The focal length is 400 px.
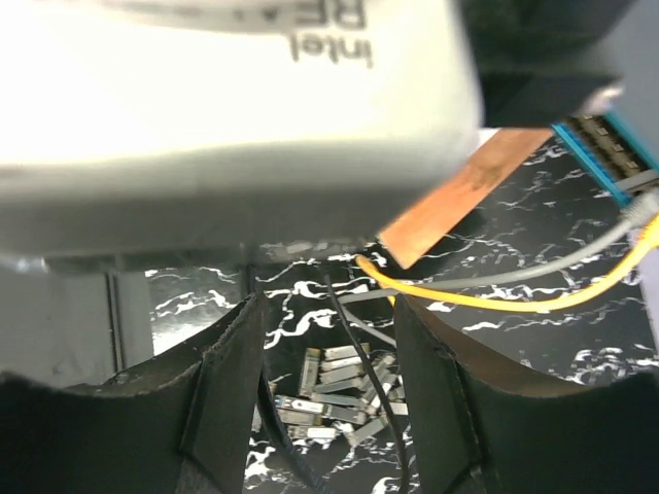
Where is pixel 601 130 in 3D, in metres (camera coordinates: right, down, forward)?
(0.170, -0.077, 0.253)

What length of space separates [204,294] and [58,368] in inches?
6.71

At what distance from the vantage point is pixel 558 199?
1.998 feet

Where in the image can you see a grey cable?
(515, 273)

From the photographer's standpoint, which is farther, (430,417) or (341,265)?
(341,265)

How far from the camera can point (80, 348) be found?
0.441 metres

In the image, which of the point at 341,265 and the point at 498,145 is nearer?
the point at 341,265

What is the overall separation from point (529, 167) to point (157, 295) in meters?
0.551

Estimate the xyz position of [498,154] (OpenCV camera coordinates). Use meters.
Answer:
(0.241, -0.140, 0.584)

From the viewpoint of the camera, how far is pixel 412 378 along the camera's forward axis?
4.52 inches

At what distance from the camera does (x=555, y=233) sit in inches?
23.54

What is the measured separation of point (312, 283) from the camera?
0.509 metres

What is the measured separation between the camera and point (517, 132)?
23.53 inches

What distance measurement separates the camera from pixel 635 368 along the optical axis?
59.0 centimetres

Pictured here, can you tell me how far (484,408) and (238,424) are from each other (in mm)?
69

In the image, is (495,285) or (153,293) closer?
(153,293)

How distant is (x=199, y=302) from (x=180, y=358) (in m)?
0.411

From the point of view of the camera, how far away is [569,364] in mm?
568
